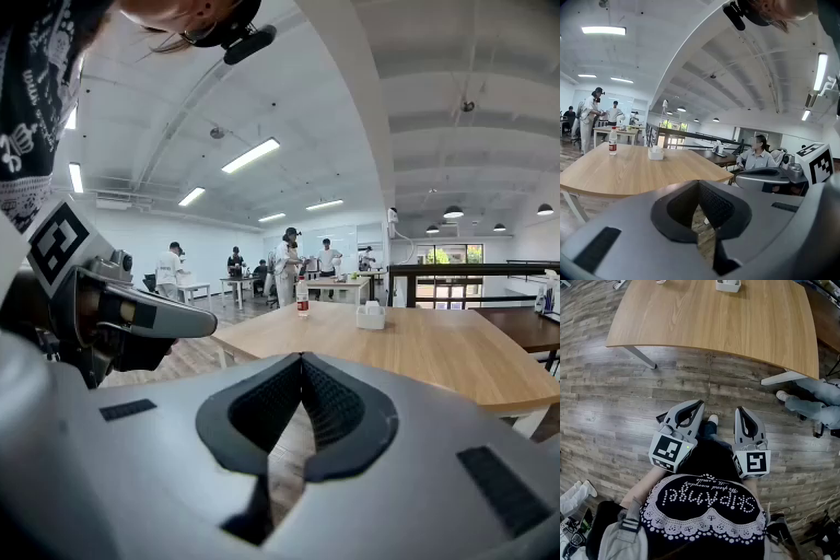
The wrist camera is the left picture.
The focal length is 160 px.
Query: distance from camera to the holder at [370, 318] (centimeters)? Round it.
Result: 62
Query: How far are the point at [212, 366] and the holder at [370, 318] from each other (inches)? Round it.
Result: 73
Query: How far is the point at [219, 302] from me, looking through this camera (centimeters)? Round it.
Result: 482
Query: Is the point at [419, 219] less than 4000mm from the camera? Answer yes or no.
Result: no
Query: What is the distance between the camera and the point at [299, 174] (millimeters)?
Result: 4052
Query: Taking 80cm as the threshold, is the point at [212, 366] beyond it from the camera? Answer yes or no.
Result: yes
